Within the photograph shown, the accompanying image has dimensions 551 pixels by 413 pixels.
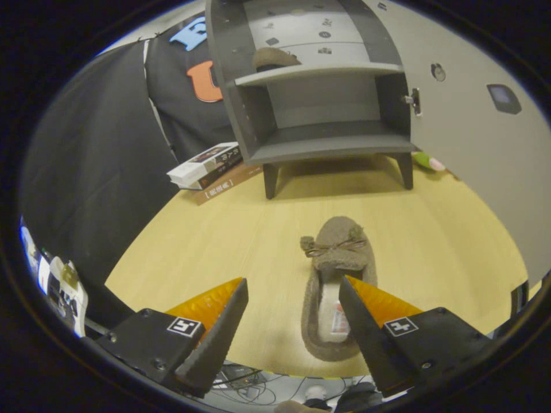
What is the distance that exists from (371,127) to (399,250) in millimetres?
390

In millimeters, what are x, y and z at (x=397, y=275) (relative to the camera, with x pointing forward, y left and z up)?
(206, -174, -116)

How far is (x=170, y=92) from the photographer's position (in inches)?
25.89

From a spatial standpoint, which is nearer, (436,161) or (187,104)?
(436,161)

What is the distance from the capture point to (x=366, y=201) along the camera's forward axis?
1.264 feet

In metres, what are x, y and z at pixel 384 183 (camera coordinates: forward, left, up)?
(0.428, -0.288, 0.073)

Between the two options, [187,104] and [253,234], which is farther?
[187,104]

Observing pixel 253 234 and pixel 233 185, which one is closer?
pixel 253 234

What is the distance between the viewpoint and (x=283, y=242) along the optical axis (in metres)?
0.336

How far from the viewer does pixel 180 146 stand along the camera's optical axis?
87.4cm

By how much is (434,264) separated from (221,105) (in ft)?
3.119

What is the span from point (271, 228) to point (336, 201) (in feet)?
0.542

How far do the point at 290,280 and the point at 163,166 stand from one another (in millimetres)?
929

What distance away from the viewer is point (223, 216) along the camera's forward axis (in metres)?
0.467

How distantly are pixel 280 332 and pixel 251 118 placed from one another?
48.2cm

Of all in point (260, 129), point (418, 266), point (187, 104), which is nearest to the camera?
point (418, 266)

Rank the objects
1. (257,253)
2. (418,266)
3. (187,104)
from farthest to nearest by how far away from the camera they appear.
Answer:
1. (187,104)
2. (257,253)
3. (418,266)

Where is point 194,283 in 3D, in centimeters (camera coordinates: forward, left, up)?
(28.6, 15.1, -15.9)

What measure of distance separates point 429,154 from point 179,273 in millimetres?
545

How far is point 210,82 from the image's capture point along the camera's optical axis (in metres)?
0.624

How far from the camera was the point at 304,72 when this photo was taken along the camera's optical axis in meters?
0.281

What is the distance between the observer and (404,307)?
76 millimetres

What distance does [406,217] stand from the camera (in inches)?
12.07
